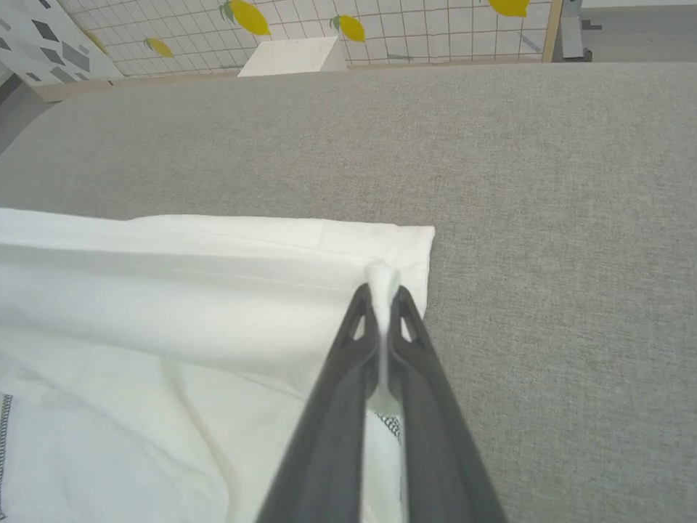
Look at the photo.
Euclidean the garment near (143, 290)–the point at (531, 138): 26.6 cm
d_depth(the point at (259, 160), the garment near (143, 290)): 12.4 cm
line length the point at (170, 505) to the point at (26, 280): 14.2 cm
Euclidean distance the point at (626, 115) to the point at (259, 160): 28.5 cm
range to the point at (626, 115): 24.1 cm
